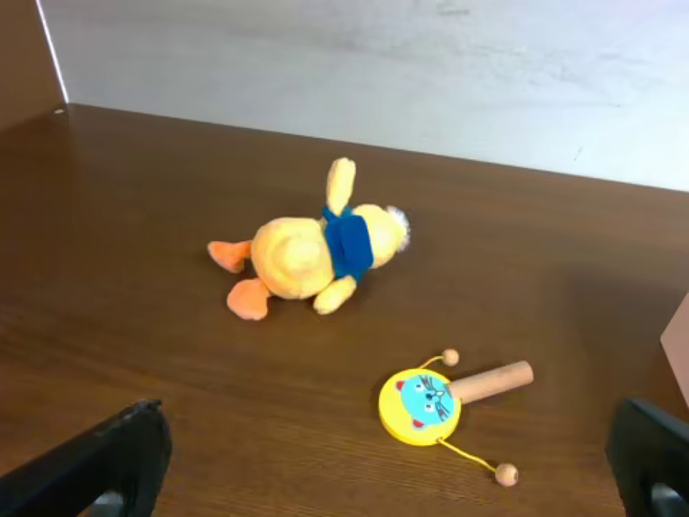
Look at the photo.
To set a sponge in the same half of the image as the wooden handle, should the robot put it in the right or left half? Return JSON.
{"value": "right"}
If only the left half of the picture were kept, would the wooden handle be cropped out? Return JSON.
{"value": "yes"}
